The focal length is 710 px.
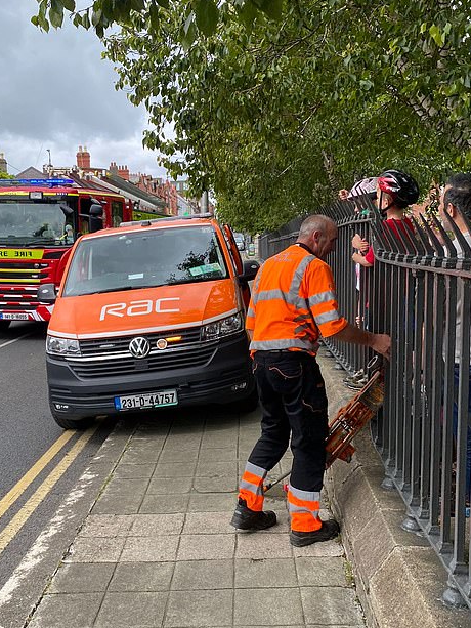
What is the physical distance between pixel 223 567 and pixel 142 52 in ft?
24.9

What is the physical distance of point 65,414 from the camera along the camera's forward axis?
6556 millimetres

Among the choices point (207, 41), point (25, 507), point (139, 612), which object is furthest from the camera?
point (207, 41)

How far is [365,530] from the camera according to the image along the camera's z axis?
3.50 m

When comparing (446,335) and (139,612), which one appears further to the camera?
(139,612)

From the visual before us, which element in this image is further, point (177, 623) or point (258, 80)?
point (258, 80)

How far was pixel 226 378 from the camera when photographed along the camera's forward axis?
255 inches

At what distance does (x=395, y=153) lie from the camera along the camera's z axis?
12456 mm

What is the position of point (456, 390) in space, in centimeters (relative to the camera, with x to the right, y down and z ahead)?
(91, 32, 299)

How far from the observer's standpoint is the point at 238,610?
129 inches

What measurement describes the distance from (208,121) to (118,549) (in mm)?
6480

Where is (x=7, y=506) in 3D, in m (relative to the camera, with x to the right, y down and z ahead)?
(-1.66, 1.40, 5.09)

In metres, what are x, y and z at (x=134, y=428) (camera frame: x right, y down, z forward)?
(-0.98, 1.11, 6.84)

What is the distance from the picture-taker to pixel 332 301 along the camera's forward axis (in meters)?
3.85

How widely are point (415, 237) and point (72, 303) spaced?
4.48 meters

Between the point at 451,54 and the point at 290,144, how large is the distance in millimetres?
6947

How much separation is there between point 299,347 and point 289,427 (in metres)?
0.55

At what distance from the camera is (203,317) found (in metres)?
6.56

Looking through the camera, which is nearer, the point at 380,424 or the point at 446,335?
the point at 446,335

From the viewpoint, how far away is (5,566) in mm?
4131

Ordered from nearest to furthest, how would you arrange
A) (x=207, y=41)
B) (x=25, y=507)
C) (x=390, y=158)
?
(x=25, y=507), (x=207, y=41), (x=390, y=158)

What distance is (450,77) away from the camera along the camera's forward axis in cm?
517

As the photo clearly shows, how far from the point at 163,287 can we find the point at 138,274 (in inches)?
17.7
